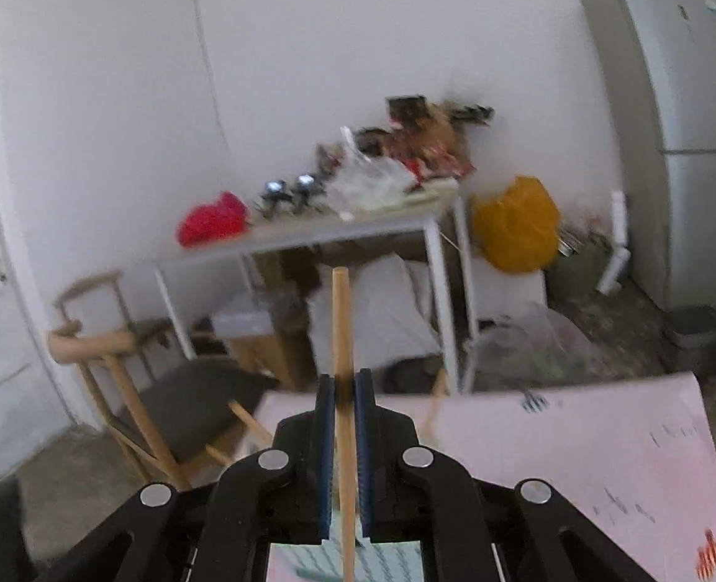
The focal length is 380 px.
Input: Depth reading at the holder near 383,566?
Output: 26 centimeters.
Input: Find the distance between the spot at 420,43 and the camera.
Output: It's 181 centimeters away.
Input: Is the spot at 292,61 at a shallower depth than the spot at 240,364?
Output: no
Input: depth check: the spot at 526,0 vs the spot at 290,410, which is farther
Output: The spot at 526,0.
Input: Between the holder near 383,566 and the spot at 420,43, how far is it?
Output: I'd say 227 centimeters.
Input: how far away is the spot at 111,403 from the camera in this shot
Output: The depth is 156 centimeters.
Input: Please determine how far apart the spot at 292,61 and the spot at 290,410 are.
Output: Approximately 224 centimeters.
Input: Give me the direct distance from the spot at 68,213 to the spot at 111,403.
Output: ~97 centimeters
